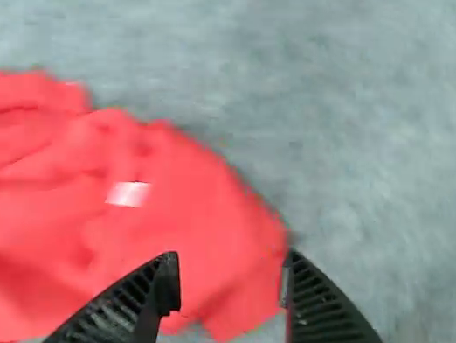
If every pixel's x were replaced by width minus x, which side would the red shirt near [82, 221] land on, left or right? Right.
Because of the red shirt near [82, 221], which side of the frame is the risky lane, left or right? Left.
